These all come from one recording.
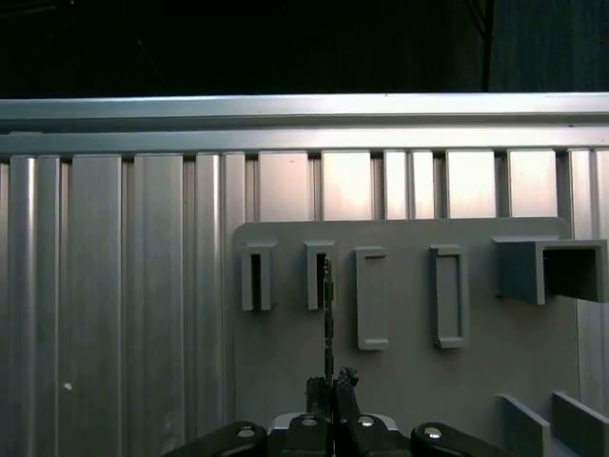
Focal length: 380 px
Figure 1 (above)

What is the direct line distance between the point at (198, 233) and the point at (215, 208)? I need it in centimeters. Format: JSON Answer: {"result_cm": 1.9}
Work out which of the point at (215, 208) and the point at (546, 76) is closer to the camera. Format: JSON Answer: {"result": "point at (215, 208)"}
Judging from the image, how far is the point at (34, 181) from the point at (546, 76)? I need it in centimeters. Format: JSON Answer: {"result_cm": 131.6}
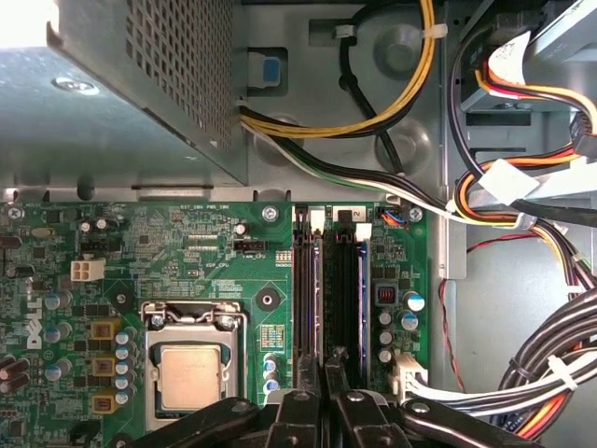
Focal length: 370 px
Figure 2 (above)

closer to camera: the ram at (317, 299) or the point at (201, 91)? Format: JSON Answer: {"result": "point at (201, 91)"}
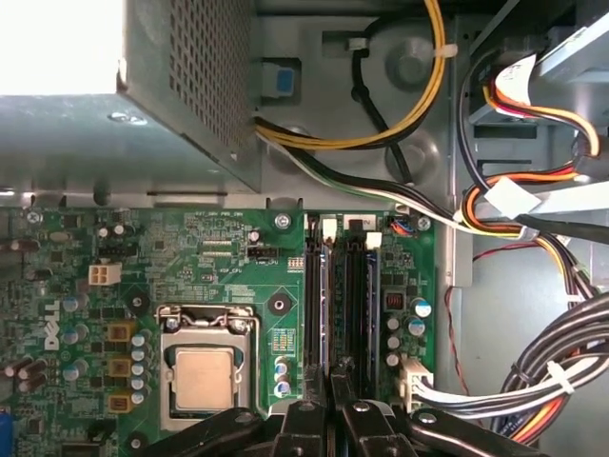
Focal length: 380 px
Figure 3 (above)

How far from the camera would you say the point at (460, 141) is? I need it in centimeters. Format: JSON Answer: {"result_cm": 14.3}
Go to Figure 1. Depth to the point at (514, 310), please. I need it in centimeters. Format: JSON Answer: {"result_cm": 22.9}
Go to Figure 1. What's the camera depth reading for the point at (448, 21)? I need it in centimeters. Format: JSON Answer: {"result_cm": 109.8}
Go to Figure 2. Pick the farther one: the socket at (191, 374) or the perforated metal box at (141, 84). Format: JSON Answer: {"result": "socket"}
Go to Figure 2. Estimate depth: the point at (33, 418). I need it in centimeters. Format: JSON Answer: {"result_cm": 18.8}
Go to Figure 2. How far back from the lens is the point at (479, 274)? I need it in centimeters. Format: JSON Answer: {"result_cm": 19.7}
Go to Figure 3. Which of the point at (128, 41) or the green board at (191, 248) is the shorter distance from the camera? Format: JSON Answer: {"result": "point at (128, 41)"}
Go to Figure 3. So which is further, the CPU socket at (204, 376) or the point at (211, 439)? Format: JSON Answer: {"result": "CPU socket at (204, 376)"}
